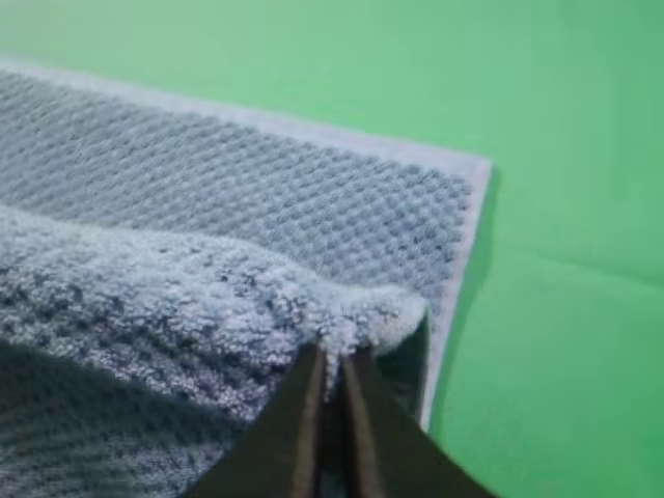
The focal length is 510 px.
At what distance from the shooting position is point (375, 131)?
268mm

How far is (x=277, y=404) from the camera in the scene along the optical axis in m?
0.090

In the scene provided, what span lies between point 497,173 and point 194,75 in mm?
172

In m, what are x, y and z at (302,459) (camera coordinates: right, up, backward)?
(-0.004, -0.032, -0.076)

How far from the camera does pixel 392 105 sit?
0.892ft

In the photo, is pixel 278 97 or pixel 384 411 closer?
pixel 384 411

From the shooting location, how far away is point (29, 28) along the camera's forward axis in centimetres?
30.2

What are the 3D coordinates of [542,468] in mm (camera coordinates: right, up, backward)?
(91, -96, -221)

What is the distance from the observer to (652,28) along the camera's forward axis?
273 mm

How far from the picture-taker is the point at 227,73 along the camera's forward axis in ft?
0.931

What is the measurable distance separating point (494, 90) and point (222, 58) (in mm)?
150

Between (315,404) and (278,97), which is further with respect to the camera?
(278,97)

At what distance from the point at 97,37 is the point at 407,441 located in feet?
0.989

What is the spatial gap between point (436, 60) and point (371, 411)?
0.235 meters

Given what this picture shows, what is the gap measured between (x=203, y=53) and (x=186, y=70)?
0.046ft

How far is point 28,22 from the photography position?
303mm

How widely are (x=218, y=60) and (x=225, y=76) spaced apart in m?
0.011

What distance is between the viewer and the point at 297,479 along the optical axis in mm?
69

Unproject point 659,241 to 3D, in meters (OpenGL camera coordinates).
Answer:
(0.156, 0.002, -0.244)

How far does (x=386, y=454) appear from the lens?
7.6 centimetres
